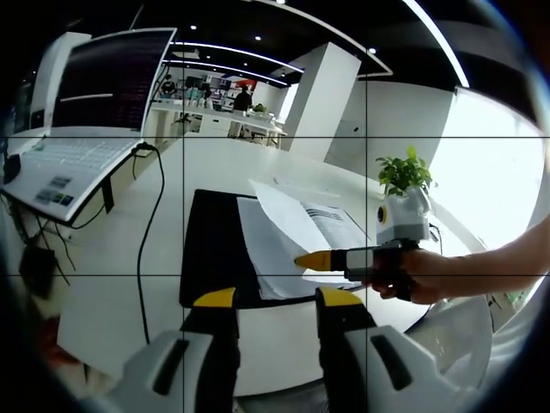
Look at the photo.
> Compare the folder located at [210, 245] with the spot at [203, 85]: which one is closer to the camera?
the folder located at [210, 245]
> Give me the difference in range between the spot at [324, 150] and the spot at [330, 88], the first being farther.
0.67 meters
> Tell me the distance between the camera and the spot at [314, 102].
2.57 meters
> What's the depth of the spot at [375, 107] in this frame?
2.78 meters
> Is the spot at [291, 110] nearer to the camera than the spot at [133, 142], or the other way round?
the spot at [133, 142]
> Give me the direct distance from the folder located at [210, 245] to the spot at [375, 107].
3.79 meters
